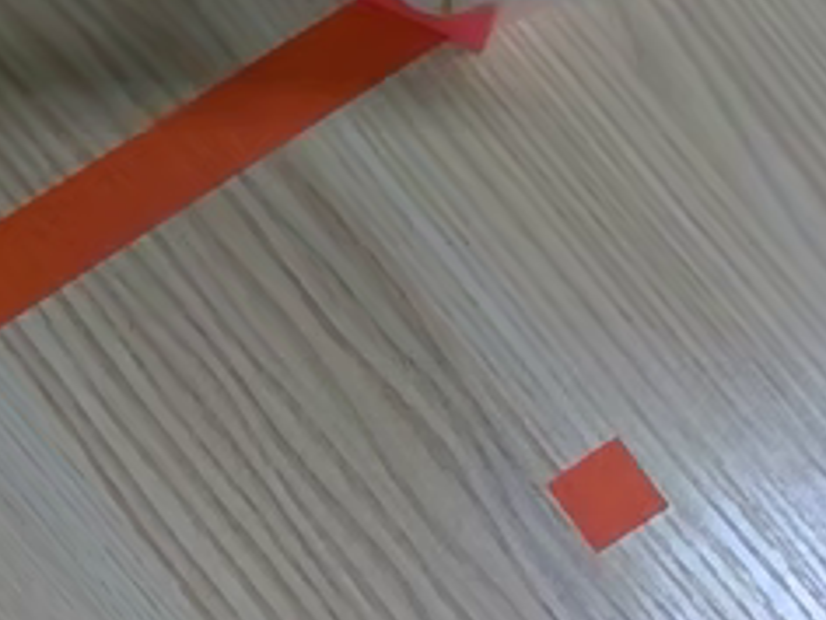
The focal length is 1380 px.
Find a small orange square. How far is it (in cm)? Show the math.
Location: (603, 492)
Endpoints: (583, 459), (631, 531)
Size in pixels = sqrt((631 - 583)**2 + (531 - 459)**2) = 87 px
Actual size ~ 1.9 cm
Distance = focal length * actual size / size in pixels = 1380 * 1.9 / 87 = 30.1 cm
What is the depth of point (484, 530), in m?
0.300
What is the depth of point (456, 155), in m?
0.318
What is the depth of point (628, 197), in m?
0.321
